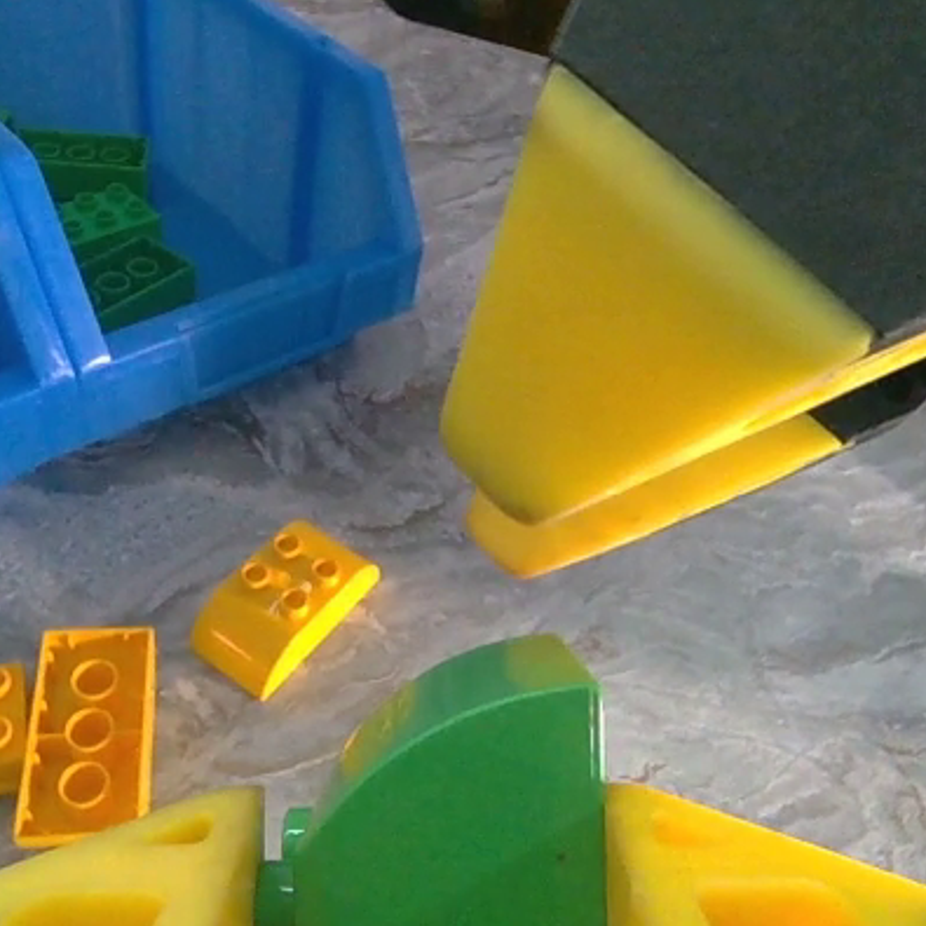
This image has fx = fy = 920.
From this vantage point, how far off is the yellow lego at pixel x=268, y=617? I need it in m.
0.289

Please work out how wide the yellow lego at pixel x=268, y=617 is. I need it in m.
0.035

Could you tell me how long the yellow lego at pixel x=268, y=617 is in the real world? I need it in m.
0.056

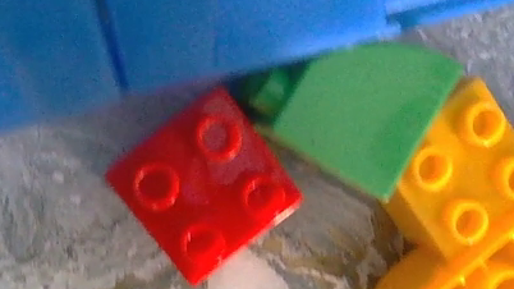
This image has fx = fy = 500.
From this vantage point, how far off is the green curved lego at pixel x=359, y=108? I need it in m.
0.099

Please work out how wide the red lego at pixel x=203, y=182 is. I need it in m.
0.030

